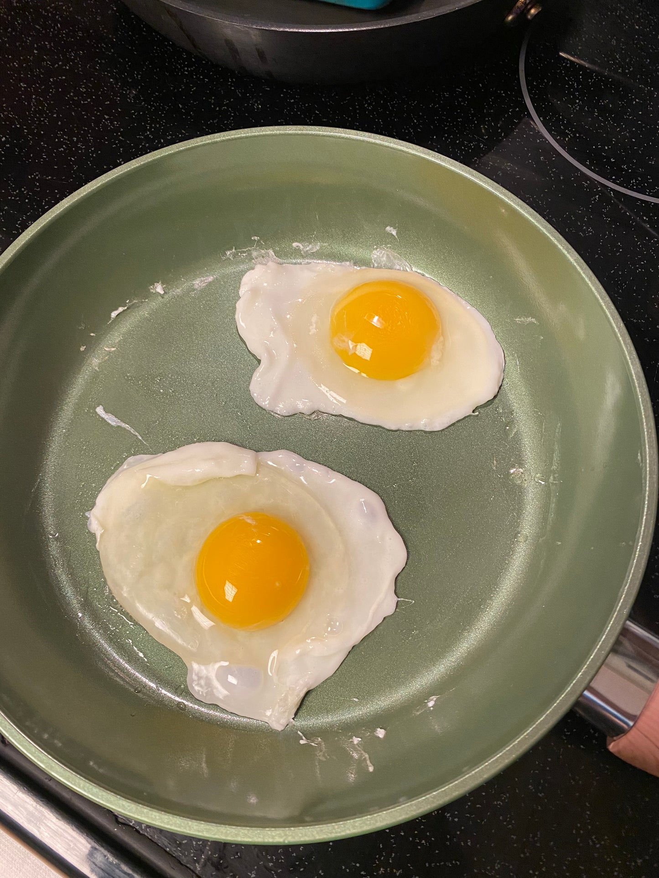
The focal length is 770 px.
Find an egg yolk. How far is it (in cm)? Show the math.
Location: (252, 571)
Opposite edges: (227, 624), (276, 518)
Size in the image = sqrt((276 - 227)^2 + (624 - 518)^2) = 117 px
Actual size: about 4.2 cm
Distance = focal length * actual size / size in the image = 770 * 4.2 / 117 = 27.6 cm
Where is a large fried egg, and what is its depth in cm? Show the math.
Location: (247, 569)
Opposite edges: (99, 498), (373, 627)
Size in the image = sqrt((373 - 99)^2 + (627 - 498)^2) = 303 px
Actual size: about 11.2 cm
Distance = focal length * actual size / size in the image = 770 * 11.2 / 303 = 28.5 cm
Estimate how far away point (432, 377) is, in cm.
30.6
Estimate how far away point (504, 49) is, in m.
0.355
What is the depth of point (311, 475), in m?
0.295
